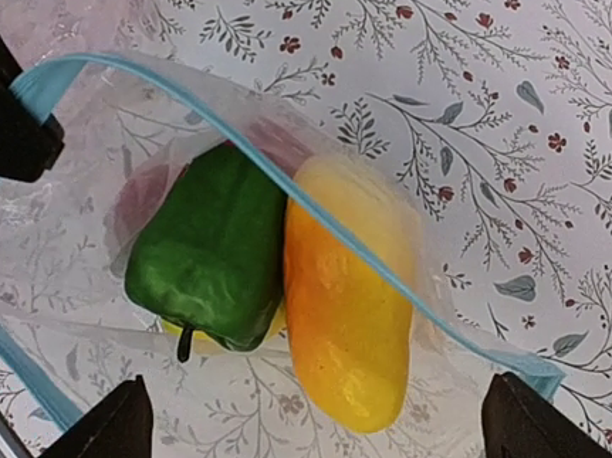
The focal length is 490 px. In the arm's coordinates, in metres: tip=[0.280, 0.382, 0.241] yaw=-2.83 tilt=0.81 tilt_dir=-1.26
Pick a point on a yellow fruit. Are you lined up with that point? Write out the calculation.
Yellow fruit: pixel (348, 319)
Spot straight below the gripper: (317, 375)
Error right in the picture ≈ 0.012 m
Error up in the picture ≈ 0.021 m
Picture right, in the arm's axes = (cos(yaw), sin(yaw)) = (cos(-2.83), sin(-2.83)) = (-0.952, -0.307)
Picture up, in the arm's axes = (-sin(yaw), cos(yaw)) = (0.307, -0.952)
Move = error right * picture right + error up * picture up = 0.012 * (-0.952, -0.307) + 0.021 * (0.307, -0.952) = (-0.005, -0.024) m
New position = tip + move = (0.280, 0.382) + (-0.005, -0.024) = (0.275, 0.358) m
Distance to move = sqrt((-0.005)^2 + (-0.024)^2) = 0.025 m
Lined up (within 0.02 m)? 0.025 >= 0.02, so no
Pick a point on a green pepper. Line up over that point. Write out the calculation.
Green pepper: pixel (203, 270)
Spot straight below the gripper: (317, 375)
Error right in the picture ≈ -0.043 m
Error up in the picture ≈ 0.041 m
Picture right, in the arm's axes = (cos(yaw), sin(yaw)) = (cos(-2.83), sin(-2.83)) = (-0.952, -0.307)
Picture up, in the arm's axes = (-sin(yaw), cos(yaw)) = (0.307, -0.952)
Move = error right * picture right + error up * picture up = -0.043 * (-0.952, -0.307) + 0.041 * (0.307, -0.952) = (0.054, -0.026) m
New position = tip + move = (0.280, 0.382) + (0.054, -0.026) = (0.334, 0.356) m
Distance to move = sqrt(0.054^2 + (-0.026)^2) = 0.060 m
Lined up before the move (within 0.02 m)? 0.060 >= 0.02, so no
